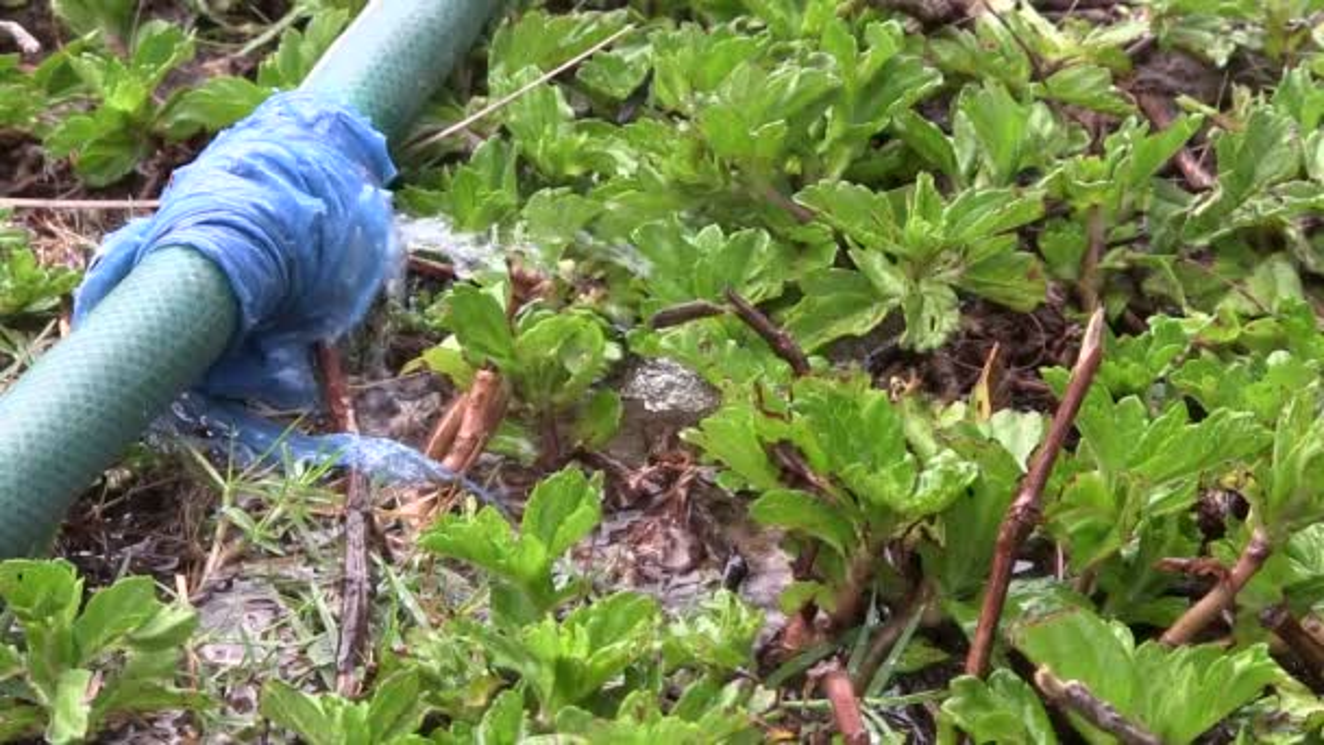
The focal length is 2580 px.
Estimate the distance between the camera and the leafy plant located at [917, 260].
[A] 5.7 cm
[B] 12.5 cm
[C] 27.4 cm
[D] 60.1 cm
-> [D]
